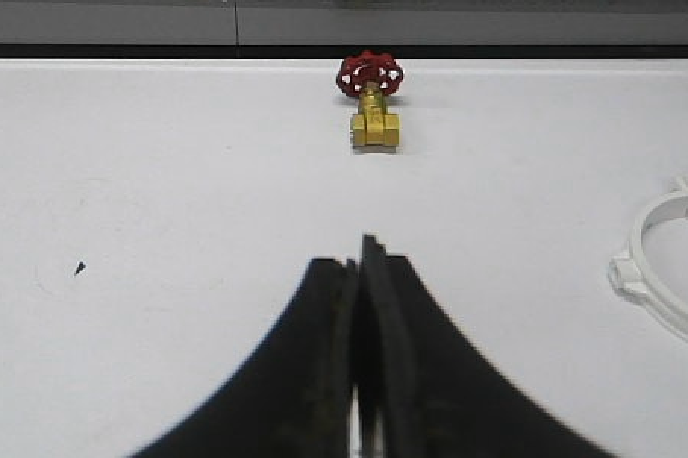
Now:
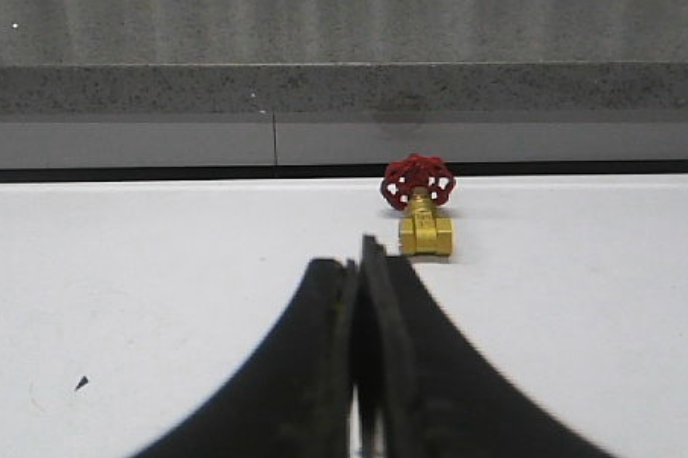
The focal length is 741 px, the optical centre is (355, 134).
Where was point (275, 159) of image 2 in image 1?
[236, 40]
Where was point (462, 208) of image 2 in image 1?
[409, 95]
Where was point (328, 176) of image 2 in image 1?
[287, 56]
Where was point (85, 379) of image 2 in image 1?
[82, 265]
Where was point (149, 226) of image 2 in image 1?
[122, 110]
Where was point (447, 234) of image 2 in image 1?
[394, 129]
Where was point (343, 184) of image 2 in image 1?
[301, 66]
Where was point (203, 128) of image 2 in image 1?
[167, 11]
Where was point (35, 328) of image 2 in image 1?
[31, 215]
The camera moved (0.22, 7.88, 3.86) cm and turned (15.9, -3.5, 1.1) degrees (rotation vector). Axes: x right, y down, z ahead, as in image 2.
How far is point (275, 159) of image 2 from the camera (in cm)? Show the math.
Same point in image 1: (236, 40)
Lens distortion: small
Corrected for the turn = (236, 40) rotated by (-15.9, 3.5, -1.1) degrees = (282, 249)
Shift in y = 249 - 159 = 90 px
Pixels from centre = 249 - 134 = 115 px
Depth = (focal length * move down - pixels from centre * move ahead) / shift = (741 * 7.88 - 115 * 3.86) / 90 = (5839.08 - 443.9) / 90 = 5395.18 / 90 = 59.9 cm
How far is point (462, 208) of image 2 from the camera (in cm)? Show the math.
Same point in image 1: (409, 95)
Lens distortion: small
Corrected for the turn = (409, 95) rotated by (-15.9, 3.5, -1.1) degrees = (458, 302)
Shift in y = 302 - 208 = 94 px
Pixels from centre = 302 - 134 = 168 px
Depth = (focal length * move down - pixels from centre * move ahead) / shift = (741 * 7.88 - 168 * 3.86) / 94 = (5839.08 - 648.48) / 94 = 5190.6 / 94 = 55.2 cm
